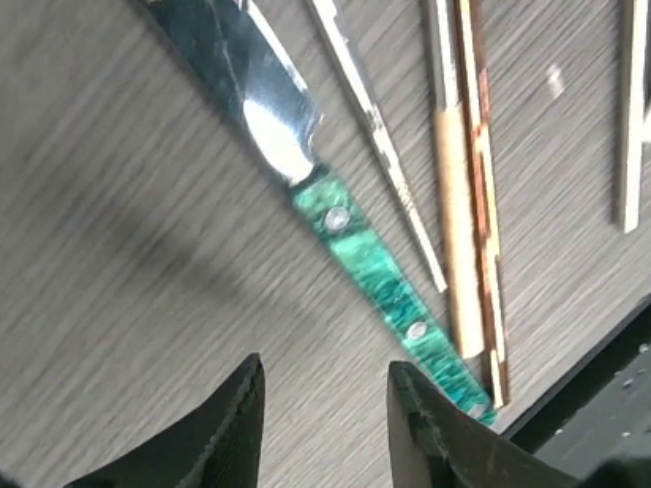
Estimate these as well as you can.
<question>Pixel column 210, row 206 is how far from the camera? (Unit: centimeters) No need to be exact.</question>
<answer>15 centimeters</answer>
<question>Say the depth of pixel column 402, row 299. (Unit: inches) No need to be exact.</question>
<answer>7 inches</answer>
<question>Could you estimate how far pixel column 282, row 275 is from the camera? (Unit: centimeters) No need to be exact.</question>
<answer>16 centimeters</answer>
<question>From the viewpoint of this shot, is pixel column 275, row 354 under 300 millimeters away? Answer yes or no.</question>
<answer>yes</answer>
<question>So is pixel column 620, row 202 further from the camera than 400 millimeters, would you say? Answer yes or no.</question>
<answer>no</answer>
